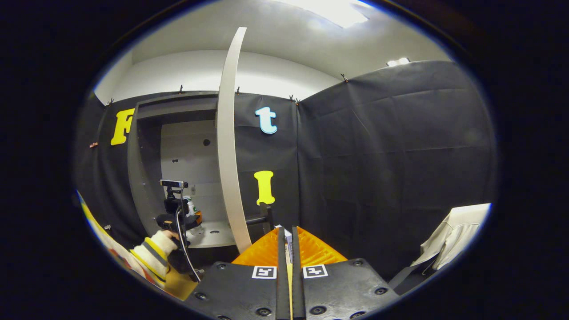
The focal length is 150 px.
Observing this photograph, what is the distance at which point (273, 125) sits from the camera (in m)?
1.116

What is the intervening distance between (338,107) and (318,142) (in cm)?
34.1

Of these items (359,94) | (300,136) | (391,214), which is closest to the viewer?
(391,214)

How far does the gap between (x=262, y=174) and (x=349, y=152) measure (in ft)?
2.075

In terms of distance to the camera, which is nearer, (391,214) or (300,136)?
(391,214)

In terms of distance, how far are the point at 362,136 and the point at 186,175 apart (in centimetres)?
98.9

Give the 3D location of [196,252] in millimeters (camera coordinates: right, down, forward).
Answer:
(-430, 482, 450)

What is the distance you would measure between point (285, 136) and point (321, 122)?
32.7 cm

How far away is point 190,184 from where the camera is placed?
1.771ft

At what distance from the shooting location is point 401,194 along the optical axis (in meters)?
0.562

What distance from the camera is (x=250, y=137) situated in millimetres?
1010

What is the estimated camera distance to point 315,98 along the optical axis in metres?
1.089

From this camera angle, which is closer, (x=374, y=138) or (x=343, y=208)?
(x=374, y=138)

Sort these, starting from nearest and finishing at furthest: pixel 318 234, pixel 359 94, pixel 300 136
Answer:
pixel 359 94 → pixel 318 234 → pixel 300 136

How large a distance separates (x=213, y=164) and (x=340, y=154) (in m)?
0.774

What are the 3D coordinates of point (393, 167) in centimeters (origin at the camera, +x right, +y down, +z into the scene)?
(58.5, 2.3, 61.0)

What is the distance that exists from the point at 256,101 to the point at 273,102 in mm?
160

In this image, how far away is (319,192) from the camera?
1.041 metres

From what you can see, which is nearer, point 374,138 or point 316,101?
point 374,138

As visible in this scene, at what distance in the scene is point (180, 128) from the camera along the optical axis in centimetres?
54.0

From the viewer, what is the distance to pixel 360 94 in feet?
2.421

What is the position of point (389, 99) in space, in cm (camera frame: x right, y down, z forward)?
(60.2, -42.6, 58.4)

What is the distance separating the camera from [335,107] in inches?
36.43
